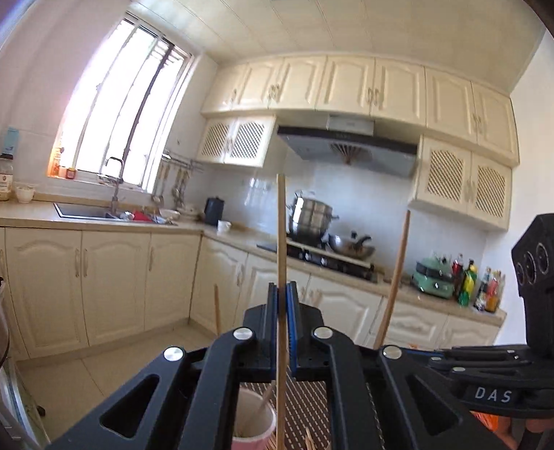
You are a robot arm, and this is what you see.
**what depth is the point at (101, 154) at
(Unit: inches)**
The depth is 46.7 inches.

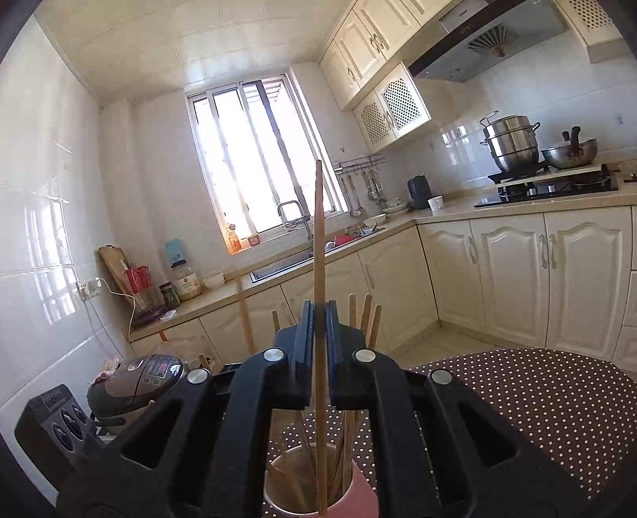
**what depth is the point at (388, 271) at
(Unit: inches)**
The depth is 51.6 inches.

